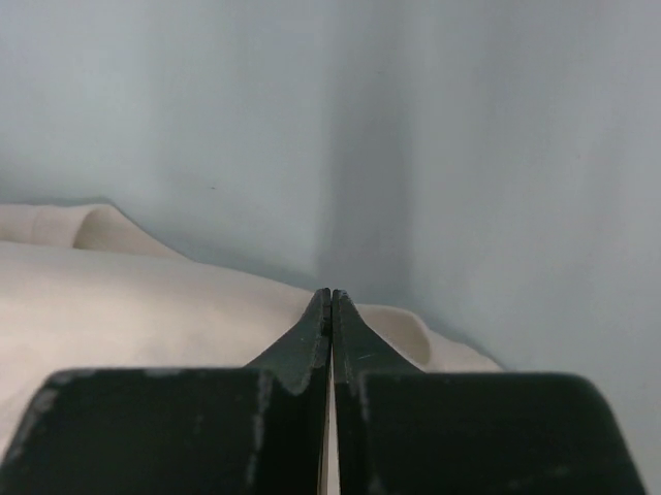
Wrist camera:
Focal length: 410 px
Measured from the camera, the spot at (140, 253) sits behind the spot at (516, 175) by 31 mm.
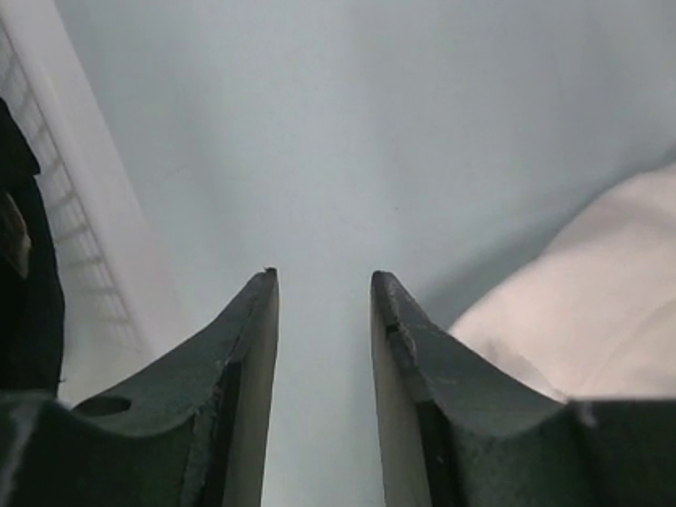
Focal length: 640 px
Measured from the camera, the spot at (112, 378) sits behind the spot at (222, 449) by 200 mm.
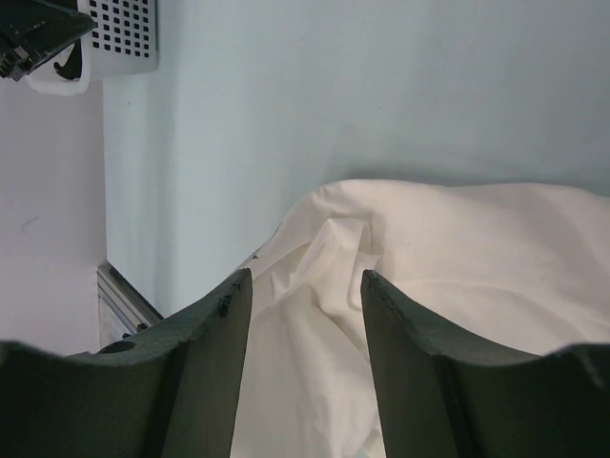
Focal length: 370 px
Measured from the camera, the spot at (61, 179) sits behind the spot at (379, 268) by 397 mm.
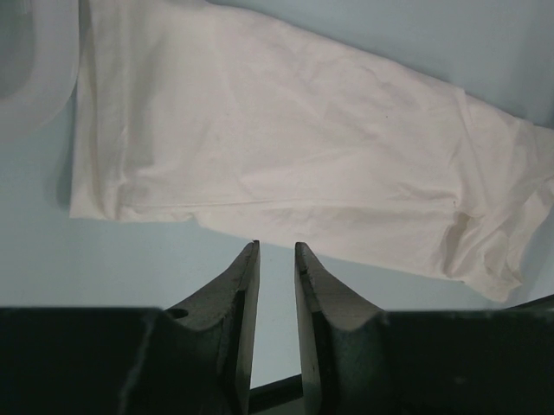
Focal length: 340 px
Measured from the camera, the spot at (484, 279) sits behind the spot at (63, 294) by 229 mm.
